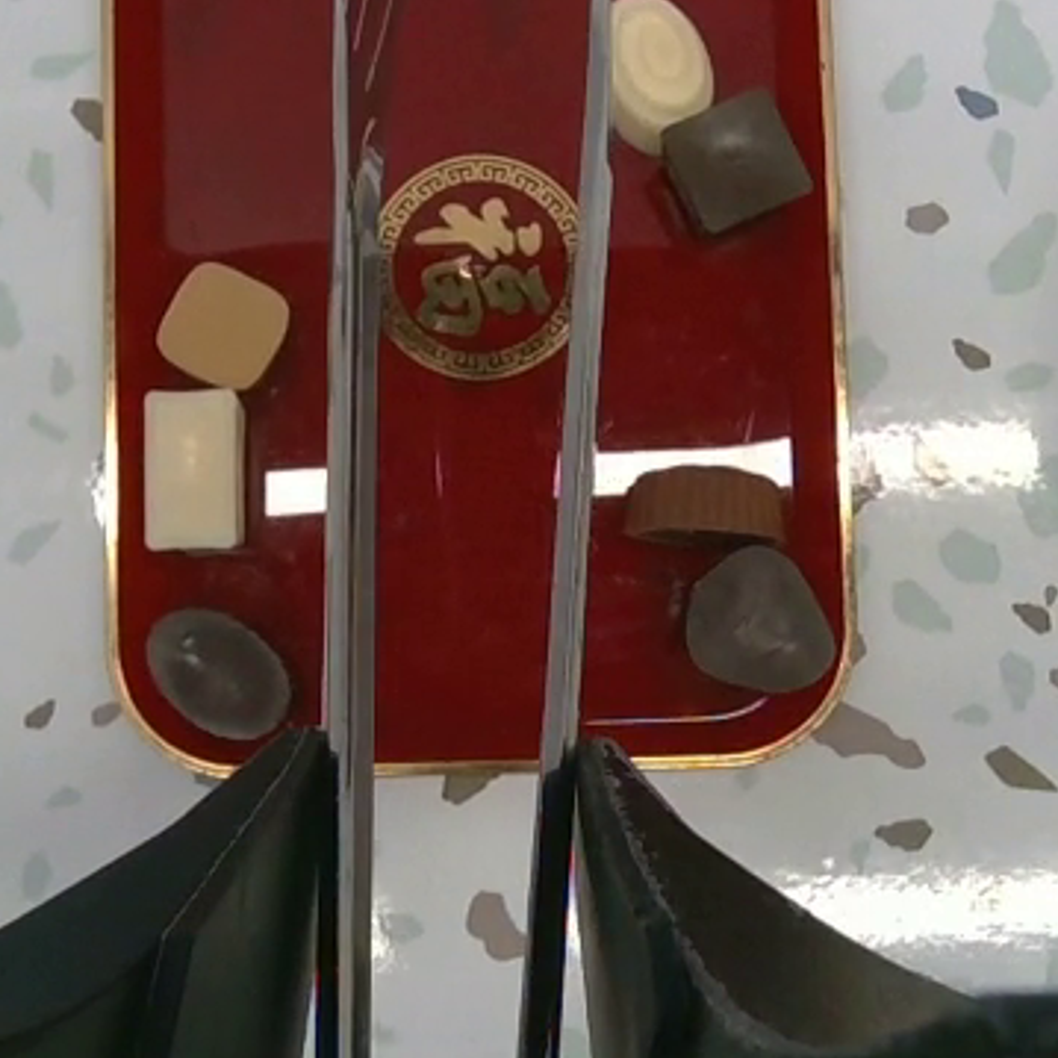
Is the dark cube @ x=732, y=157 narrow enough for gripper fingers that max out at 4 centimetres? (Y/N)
Y
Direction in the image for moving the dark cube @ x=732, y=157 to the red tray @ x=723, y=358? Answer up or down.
down
